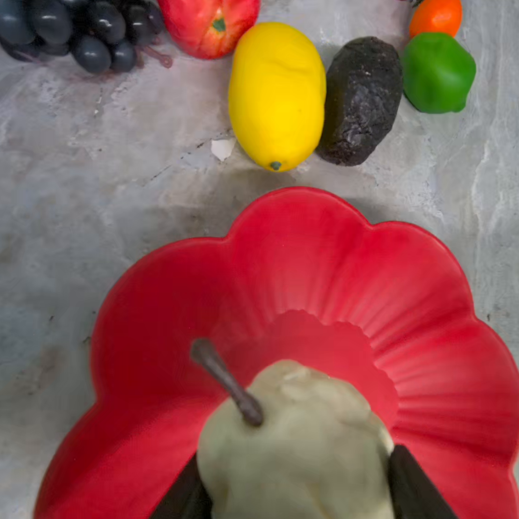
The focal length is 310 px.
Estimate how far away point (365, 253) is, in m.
0.199
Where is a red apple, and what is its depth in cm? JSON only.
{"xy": [208, 24], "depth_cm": 19.2}
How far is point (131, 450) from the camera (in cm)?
14.5
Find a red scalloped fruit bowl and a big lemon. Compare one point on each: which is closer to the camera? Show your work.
Red scalloped fruit bowl: at (318, 288), depth ≈ 21.2 cm
Big lemon: at (278, 74), depth ≈ 17.6 cm
Comparison: 17.6 < 21.2
Closer: big lemon
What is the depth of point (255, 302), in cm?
19.7
